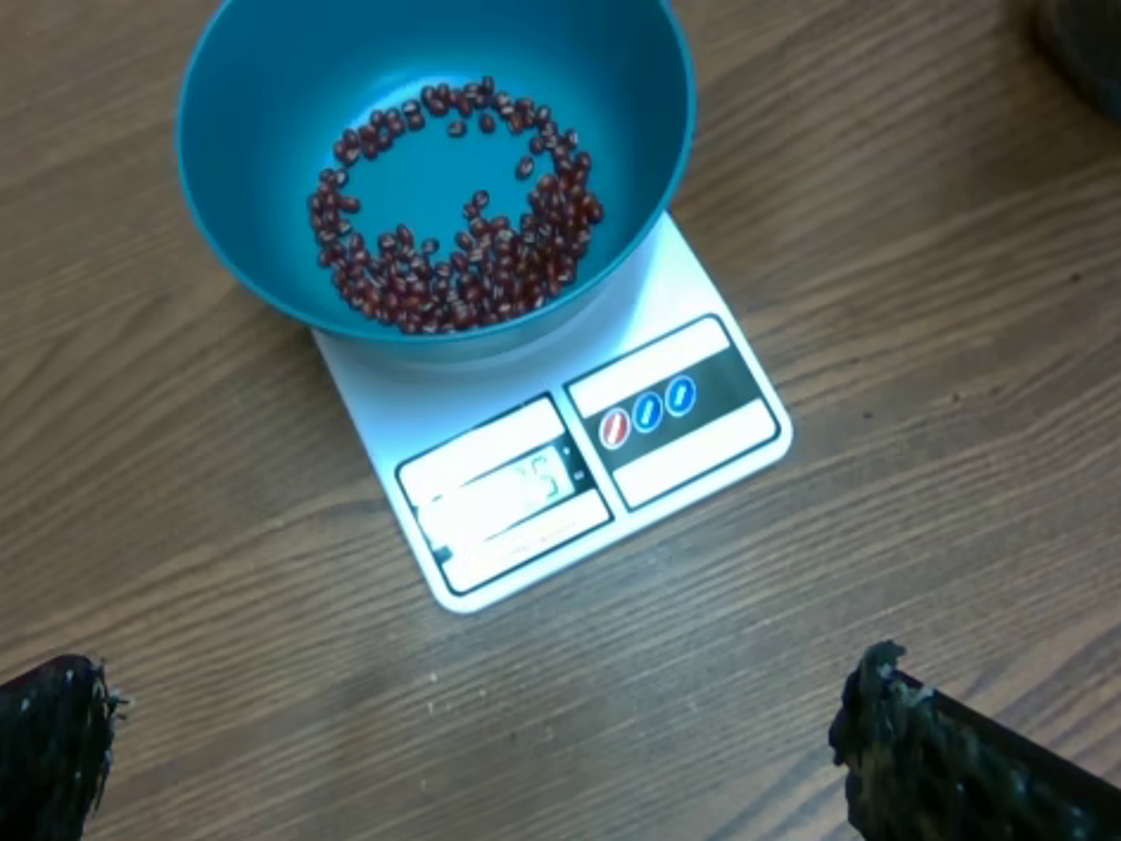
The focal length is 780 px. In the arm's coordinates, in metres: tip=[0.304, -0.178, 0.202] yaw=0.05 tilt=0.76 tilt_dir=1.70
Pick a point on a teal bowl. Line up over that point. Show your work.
Teal bowl: pixel (305, 62)
Where the gripper would land: (518, 682)
Gap right in the image ≈ -0.078 m
Gap up in the image ≈ 0.220 m
Image right, in the arm's axes = (cos(yaw), sin(yaw)) = (cos(0.05), sin(0.05)) = (0.999, 0.050)
Image up, in the arm's axes = (-sin(yaw), cos(yaw)) = (-0.050, 0.999)
Move = gap right · image right + gap up · image up = -0.078 · (0.999, 0.050) + 0.220 · (-0.050, 0.999) = (-0.089, 0.216) m
Target = tip + move = (0.304, -0.178) + (-0.089, 0.216) = (0.215, 0.038) m
Distance to move = √((-0.089)² + 0.216²) = 0.234 m
Lined up before moving (within 0.02 m)? 0.234 ≥ 0.02, so no
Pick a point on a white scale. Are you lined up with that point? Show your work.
White scale: pixel (559, 440)
Where the gripper would land: (518, 682)
Gap right in the image ≈ 0.016 m
Gap up in the image ≈ 0.088 m
Image right, in the arm's axes = (cos(yaw), sin(yaw)) = (cos(0.05), sin(0.05)) = (0.999, 0.050)
Image up, in the arm's axes = (-sin(yaw), cos(yaw)) = (-0.050, 0.999)
Move = gap right · image right + gap up · image up = 0.016 · (0.999, 0.050) + 0.088 · (-0.050, 0.999) = (0.012, 0.089) m
Target = tip + move = (0.304, -0.178) + (0.012, 0.089) = (0.316, -0.089) m
Distance to move = √(0.012² + 0.089²) = 0.090 m
Lined up (within 0.02 m)? 0.090 ≥ 0.02, so no
